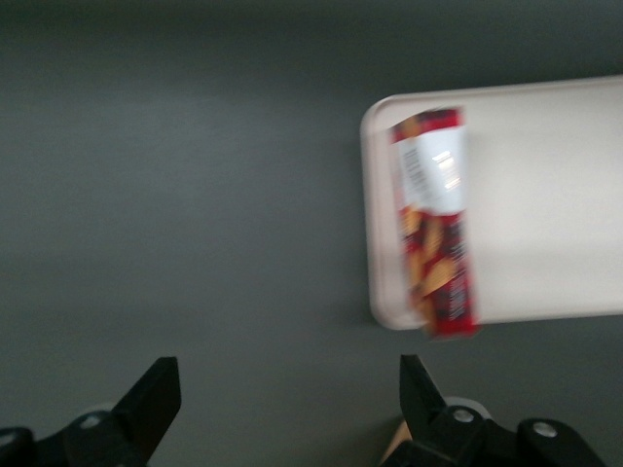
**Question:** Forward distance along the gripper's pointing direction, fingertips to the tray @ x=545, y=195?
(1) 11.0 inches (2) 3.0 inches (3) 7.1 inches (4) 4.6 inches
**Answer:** (1)

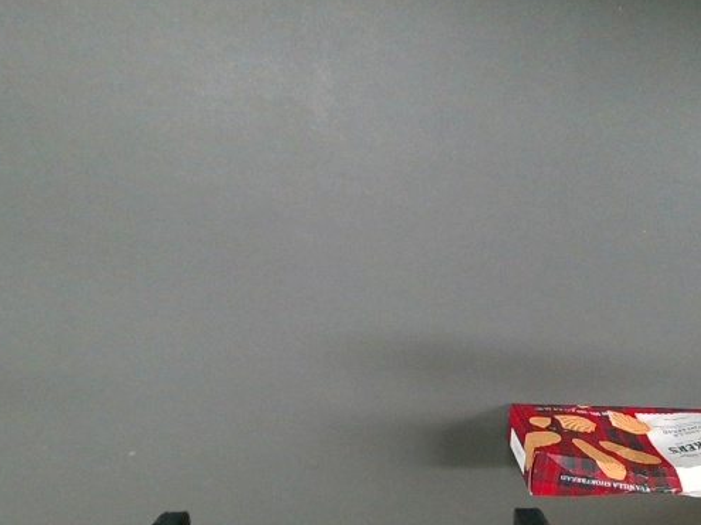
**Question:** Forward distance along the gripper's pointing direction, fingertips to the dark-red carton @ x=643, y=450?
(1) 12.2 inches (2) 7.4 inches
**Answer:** (1)

